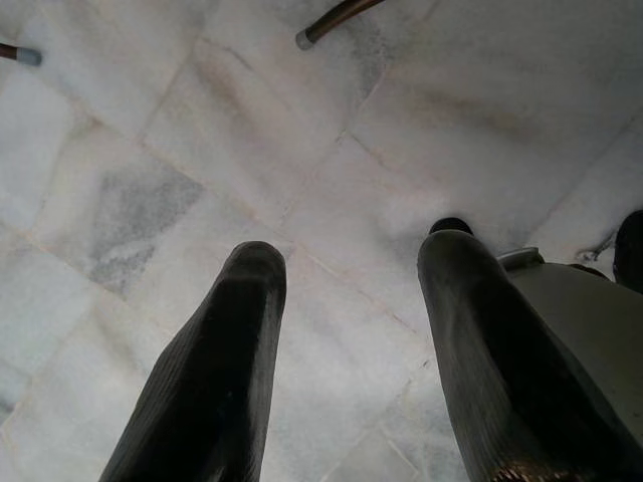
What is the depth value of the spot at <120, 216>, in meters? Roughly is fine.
around 0.69 m
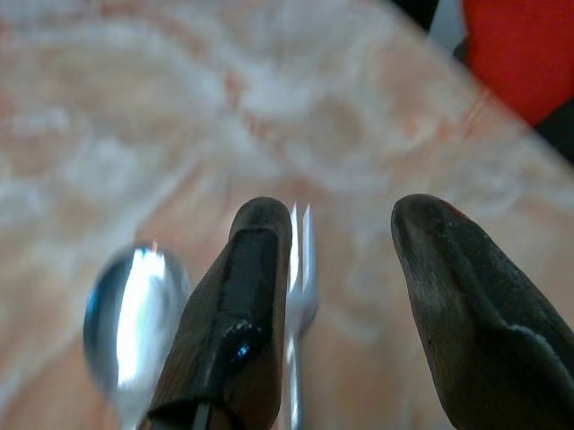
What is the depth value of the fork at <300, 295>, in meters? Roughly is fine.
around 0.15 m
